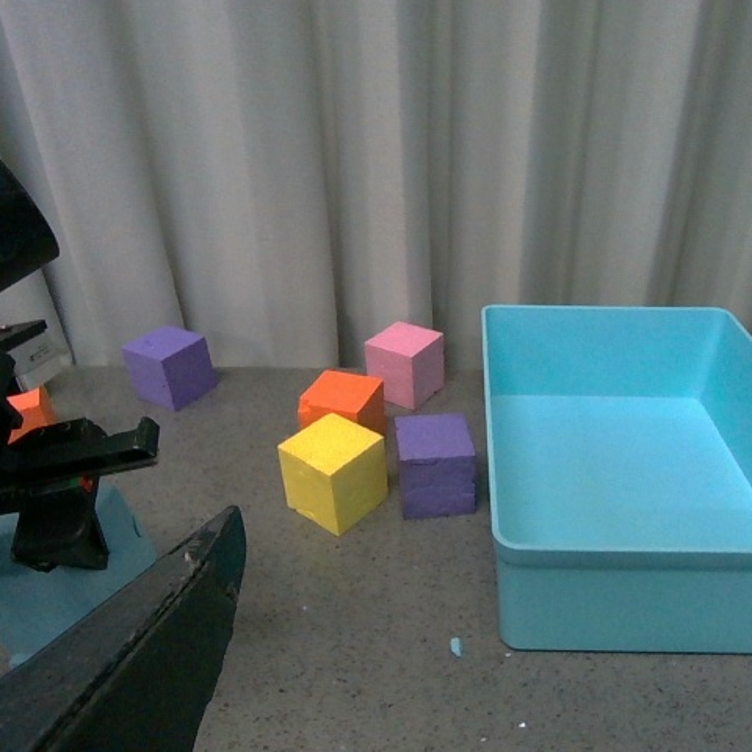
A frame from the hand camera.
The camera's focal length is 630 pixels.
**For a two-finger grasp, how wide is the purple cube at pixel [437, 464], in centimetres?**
approximately 5.9 cm

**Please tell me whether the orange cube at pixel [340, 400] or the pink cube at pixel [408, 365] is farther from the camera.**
the pink cube

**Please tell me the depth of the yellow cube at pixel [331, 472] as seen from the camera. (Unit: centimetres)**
approximately 45.7 cm

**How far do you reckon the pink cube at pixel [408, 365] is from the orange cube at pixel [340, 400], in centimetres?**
approximately 10.6 cm

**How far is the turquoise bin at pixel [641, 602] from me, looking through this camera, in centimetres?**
approximately 36.0 cm

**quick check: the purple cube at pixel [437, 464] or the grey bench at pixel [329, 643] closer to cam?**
the grey bench

